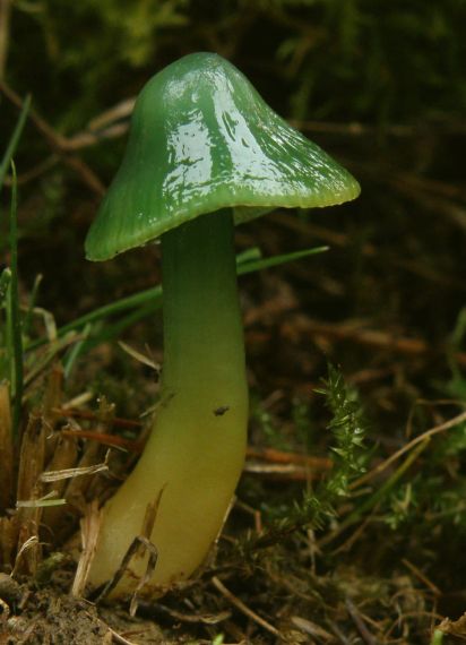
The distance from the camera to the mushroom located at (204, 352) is 4.6 in.
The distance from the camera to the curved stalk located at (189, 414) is 4.7 in.
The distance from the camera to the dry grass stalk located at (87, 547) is 4.7 in.
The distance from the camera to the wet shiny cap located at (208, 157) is 4.3 in.
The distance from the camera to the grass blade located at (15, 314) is 4.6 in.
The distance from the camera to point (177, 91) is 4.4 in.
